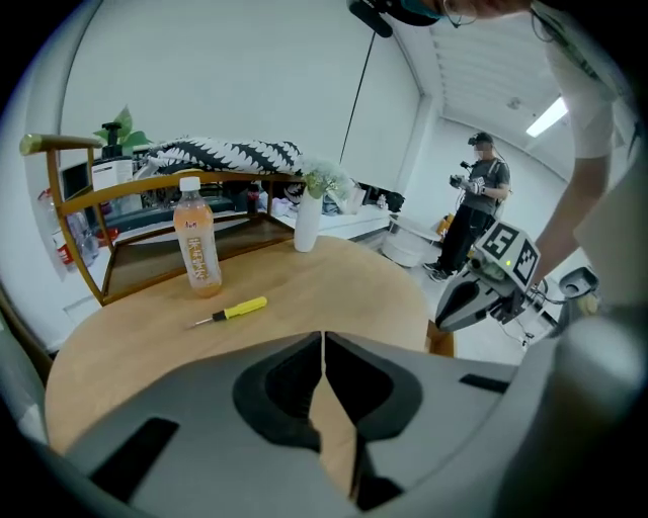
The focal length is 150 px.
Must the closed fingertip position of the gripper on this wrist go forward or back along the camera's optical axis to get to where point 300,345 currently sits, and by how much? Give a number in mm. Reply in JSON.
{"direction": "back", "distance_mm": 22}

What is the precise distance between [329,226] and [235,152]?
100.0 cm

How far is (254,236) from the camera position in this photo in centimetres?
54.5

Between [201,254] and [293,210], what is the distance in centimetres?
78.5

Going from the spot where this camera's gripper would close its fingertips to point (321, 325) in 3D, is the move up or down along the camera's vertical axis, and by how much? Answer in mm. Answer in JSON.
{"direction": "down", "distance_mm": 74}

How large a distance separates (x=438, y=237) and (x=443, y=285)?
0.57m

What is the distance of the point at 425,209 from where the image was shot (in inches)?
118.90

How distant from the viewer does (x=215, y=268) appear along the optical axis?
0.821 ft

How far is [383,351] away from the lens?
75mm

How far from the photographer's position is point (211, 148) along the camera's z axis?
0.22m

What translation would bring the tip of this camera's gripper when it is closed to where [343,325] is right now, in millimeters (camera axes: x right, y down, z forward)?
(32, 80, 181)

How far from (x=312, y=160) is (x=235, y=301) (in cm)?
36.7

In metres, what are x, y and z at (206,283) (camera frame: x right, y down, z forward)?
(-0.221, 0.047, 0.244)

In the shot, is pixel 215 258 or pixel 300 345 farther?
pixel 215 258

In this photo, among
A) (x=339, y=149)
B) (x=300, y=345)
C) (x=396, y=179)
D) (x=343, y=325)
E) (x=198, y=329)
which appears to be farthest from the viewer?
(x=396, y=179)

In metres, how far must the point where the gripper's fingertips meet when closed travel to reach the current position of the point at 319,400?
0.16

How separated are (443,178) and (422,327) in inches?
150.18

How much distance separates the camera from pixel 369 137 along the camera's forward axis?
1.29 meters

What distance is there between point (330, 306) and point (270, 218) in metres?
0.53

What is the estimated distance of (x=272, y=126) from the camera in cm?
67.0

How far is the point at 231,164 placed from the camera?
255 mm

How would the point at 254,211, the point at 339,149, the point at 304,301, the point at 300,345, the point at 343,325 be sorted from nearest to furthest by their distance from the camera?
the point at 300,345, the point at 343,325, the point at 304,301, the point at 254,211, the point at 339,149

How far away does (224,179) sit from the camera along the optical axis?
275 mm

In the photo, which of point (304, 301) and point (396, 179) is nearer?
point (304, 301)

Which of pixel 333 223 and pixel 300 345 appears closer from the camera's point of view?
pixel 300 345

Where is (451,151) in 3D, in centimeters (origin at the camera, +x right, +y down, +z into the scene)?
(276.0, -234.9, 233.4)

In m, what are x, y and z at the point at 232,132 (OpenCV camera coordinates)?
(-0.442, -0.615, 0.546)
